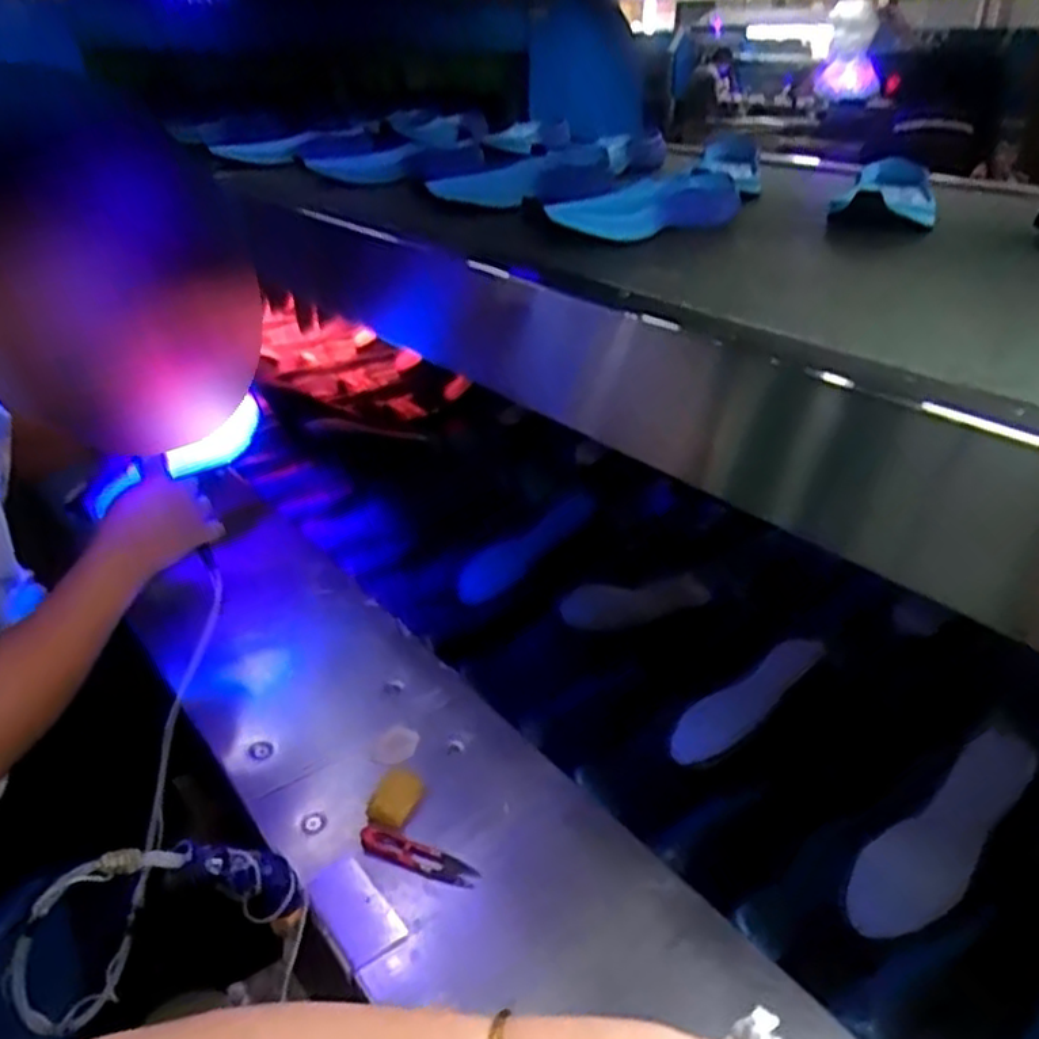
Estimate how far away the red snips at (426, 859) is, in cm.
70.6
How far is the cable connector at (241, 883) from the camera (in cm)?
60.8
